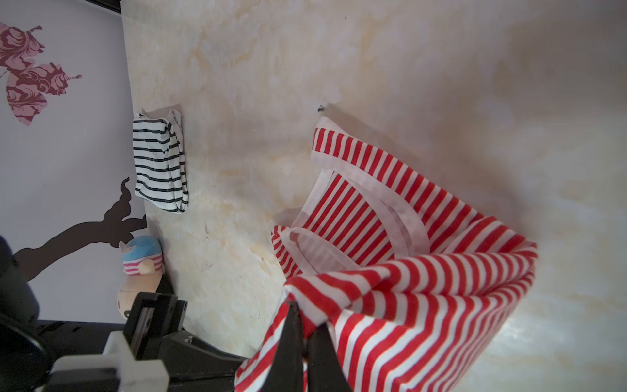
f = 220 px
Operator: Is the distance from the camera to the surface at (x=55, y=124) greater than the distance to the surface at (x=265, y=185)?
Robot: yep
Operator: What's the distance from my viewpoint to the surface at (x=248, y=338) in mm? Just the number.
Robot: 359
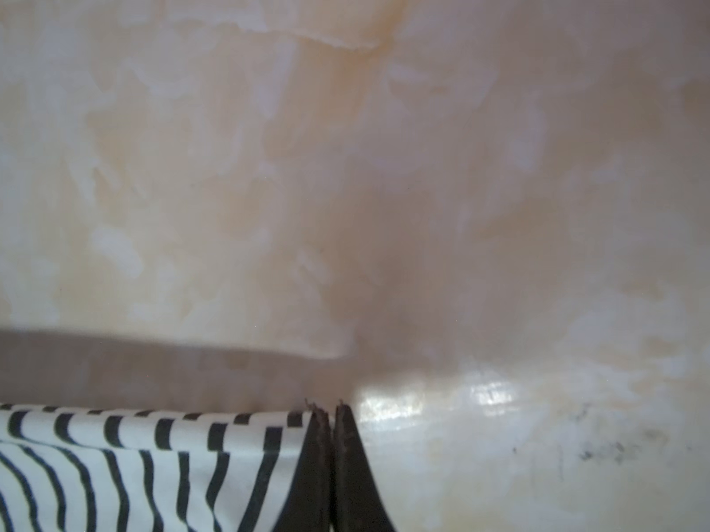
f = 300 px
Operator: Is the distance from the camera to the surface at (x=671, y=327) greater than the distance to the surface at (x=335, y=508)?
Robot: yep
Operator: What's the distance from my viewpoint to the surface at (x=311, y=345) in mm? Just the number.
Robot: 113
